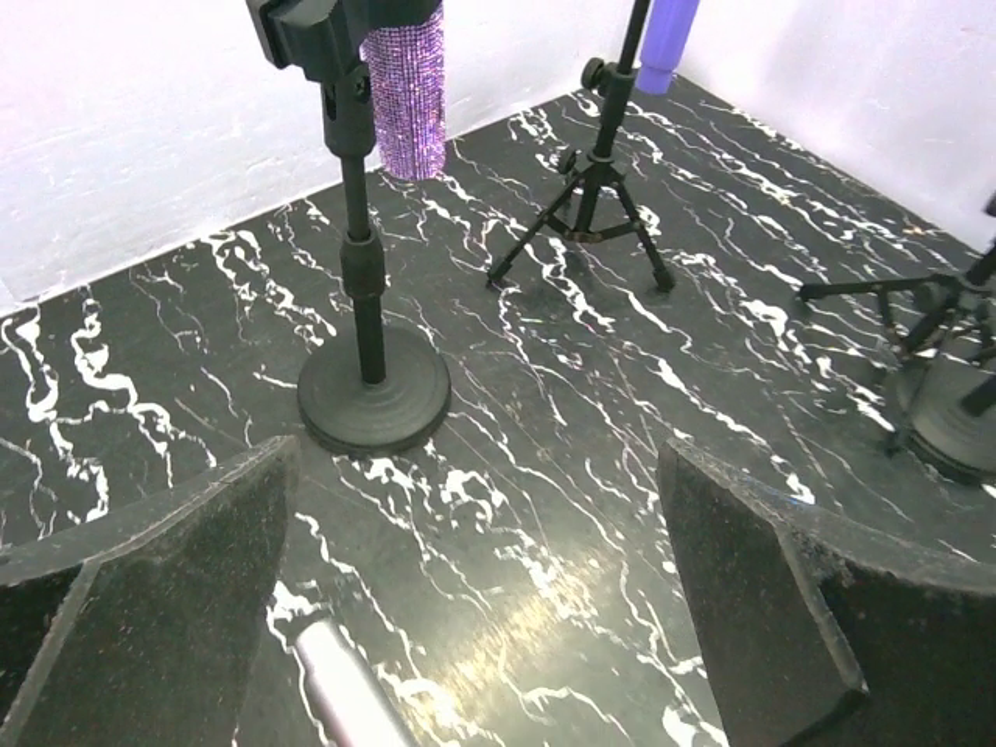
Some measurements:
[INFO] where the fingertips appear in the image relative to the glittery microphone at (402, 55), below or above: Below.
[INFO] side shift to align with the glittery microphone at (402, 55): Left: 3.7 cm.
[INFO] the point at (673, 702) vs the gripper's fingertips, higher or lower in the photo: Lower.
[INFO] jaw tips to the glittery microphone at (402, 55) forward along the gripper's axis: 20.3 cm.
